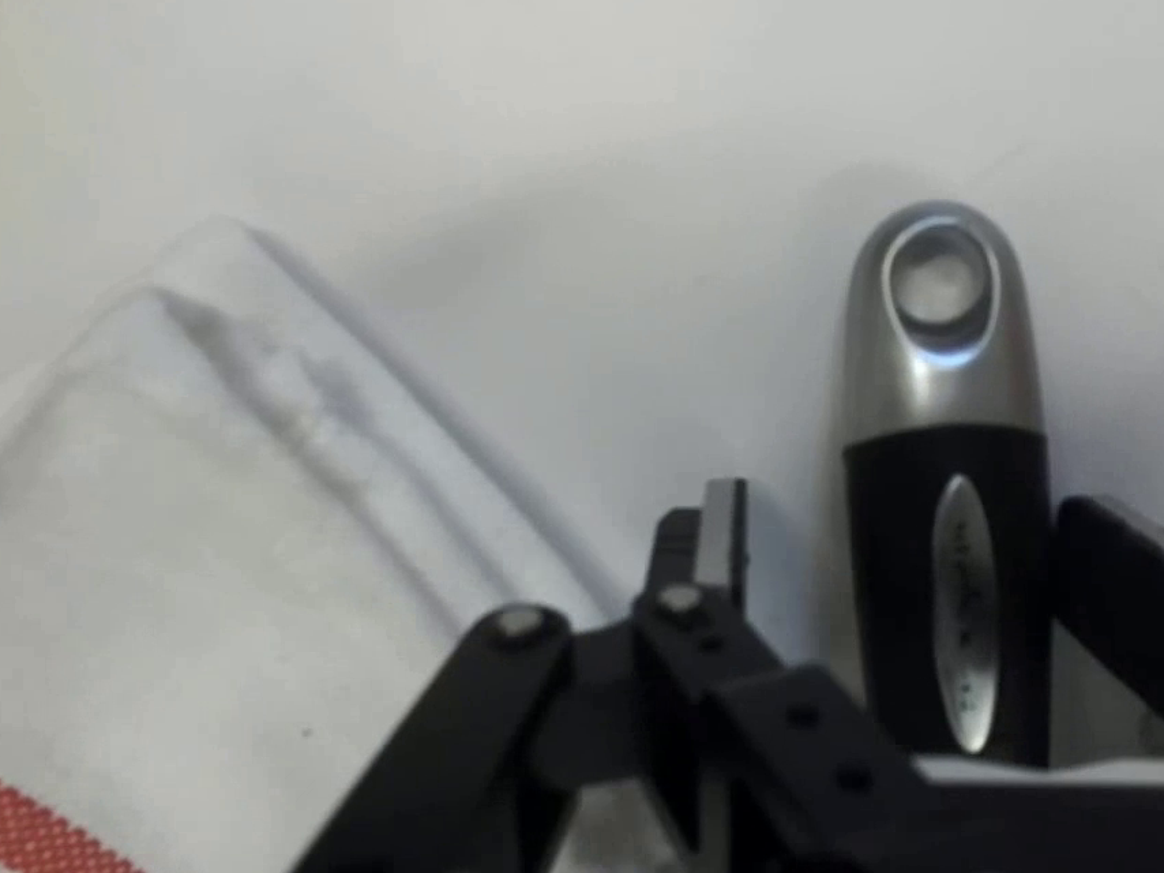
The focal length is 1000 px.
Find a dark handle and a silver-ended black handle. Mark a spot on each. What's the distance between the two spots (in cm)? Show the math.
Dark handle: pixel (917, 566), depth ~ 14.7 cm
Silver-ended black handle: pixel (947, 446), depth ~ 14.6 cm
Difference across the image ~ 1.8 cm
Depth difference = 14.7 - 14.6 = 0.1 cm
Straight-line distance = sqrt(difference across the image**2 + depth difference**2) = sqrt(1.8**2 + 0.1**2) = 1.8 cm
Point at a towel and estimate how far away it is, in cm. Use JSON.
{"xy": [184, 555], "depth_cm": 15.6}
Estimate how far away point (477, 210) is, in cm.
17.2
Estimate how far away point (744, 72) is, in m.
0.164
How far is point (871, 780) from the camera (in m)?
0.085
